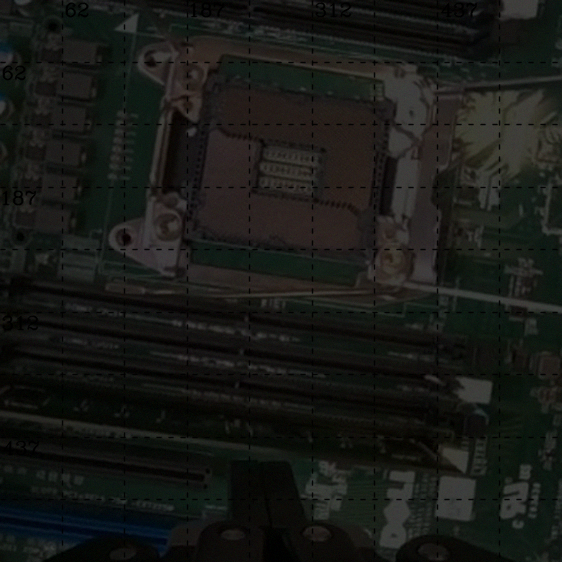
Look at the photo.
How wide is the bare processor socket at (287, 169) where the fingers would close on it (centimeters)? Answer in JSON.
{"answer_cm": 5.7}
